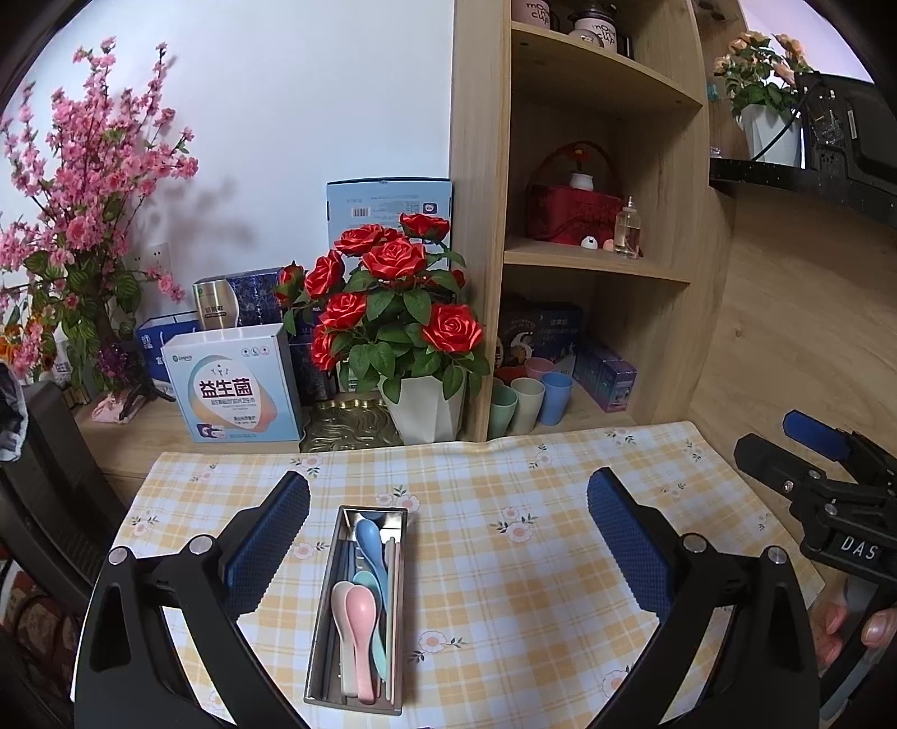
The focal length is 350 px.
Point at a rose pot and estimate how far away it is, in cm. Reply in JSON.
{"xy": [421, 416], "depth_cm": 58.5}
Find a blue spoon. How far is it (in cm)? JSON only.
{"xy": [365, 530], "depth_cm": 43.2}
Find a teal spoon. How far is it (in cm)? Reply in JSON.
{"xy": [363, 578], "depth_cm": 36.0}
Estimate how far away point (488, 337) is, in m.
0.522
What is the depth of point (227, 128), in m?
0.560
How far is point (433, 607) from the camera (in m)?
0.349
